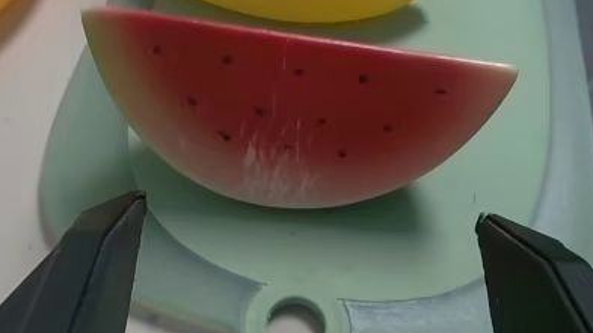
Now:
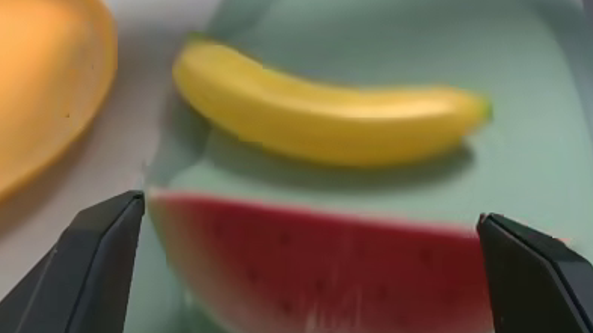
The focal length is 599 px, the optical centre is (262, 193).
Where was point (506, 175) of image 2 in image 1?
[458, 37]
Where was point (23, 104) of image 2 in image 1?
out of view
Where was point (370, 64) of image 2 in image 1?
out of view
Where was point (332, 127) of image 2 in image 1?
out of view
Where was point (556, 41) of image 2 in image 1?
out of view
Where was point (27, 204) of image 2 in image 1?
out of view
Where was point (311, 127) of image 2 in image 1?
out of view
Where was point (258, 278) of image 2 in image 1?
[197, 103]
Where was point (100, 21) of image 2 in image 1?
out of view
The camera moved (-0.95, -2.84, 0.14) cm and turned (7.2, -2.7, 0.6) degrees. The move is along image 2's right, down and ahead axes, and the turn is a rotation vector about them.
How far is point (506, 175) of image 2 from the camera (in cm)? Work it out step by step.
In image 1: (458, 37)
Lens distortion: small
Without the rotation = (458, 37) rotated by (-7.2, 2.7, -0.6) degrees = (483, 111)
Disparity in y = 111 - 175 = -64 px
Pixels from centre = 111 - 193 = -82 px
Depth = (focal length * move down - pixels from centre * move ahead) / disparity = (599 * (-2.84) - (-82) * 0.14) / (-64) = (-1701.16 - (-11.48)) / (-64) = -1689.68 / (-64) = 26.4 cm
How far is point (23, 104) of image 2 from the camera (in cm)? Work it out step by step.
In image 1: out of view, so can't triangulate
Depth ≈ 28.8 cm
